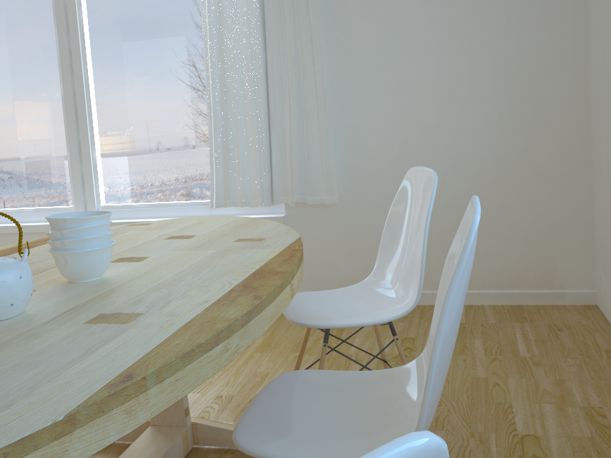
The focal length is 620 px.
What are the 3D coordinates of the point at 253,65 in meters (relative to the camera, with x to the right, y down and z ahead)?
(-0.29, -0.93, 3.49)

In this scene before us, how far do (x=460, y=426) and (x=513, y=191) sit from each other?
5.24ft

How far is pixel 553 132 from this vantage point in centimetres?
327

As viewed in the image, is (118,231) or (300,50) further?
(300,50)

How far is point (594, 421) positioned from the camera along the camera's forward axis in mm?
2152

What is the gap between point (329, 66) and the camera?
3.49 meters

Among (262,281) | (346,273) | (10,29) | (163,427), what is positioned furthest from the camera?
(10,29)

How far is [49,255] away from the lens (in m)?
1.87

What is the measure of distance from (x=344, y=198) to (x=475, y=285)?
2.90ft

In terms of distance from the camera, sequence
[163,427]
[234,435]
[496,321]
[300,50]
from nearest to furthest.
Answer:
[234,435], [163,427], [496,321], [300,50]

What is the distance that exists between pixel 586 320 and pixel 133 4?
316cm

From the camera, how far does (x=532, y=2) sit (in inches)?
125

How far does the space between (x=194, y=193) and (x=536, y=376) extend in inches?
89.7

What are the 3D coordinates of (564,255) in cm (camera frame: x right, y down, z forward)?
(140, 14, 337)

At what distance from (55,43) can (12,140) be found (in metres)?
0.72

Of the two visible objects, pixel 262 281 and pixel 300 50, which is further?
pixel 300 50

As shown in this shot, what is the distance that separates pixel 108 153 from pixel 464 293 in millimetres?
3344

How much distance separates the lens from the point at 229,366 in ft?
9.45

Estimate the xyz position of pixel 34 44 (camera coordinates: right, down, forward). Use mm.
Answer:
(-1762, -1200, 4003)

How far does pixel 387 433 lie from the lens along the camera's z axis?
1241 millimetres

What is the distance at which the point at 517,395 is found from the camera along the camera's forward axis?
2.38 m

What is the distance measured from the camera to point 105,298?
1.32 m

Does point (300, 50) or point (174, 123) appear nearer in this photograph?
point (300, 50)
